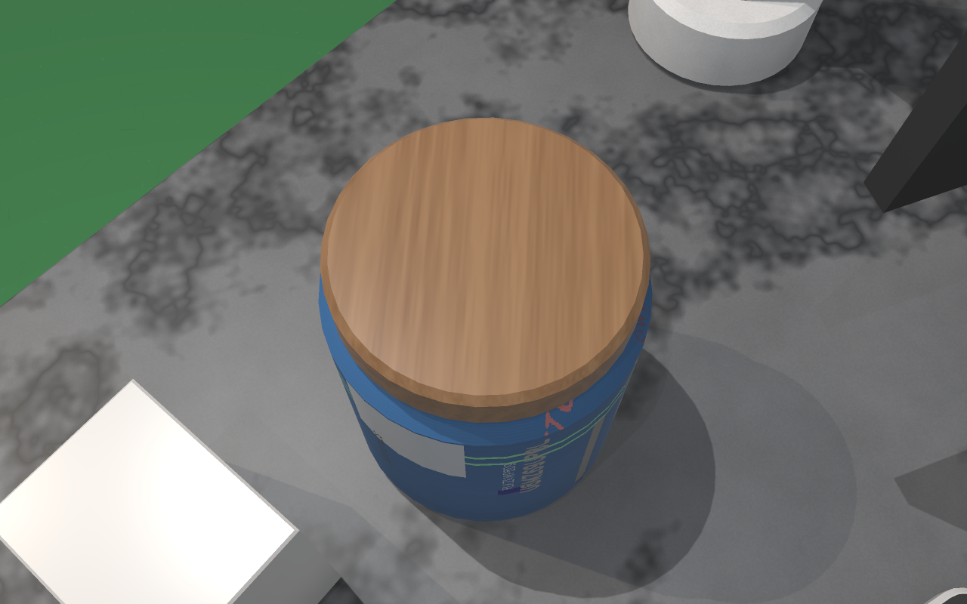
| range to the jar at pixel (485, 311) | 205 millimetres |
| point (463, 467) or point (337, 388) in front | point (463, 467) |
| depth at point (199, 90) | 1171 millimetres |
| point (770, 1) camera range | 342 millimetres |
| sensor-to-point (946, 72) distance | 156 millimetres |
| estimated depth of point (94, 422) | 231 millimetres |
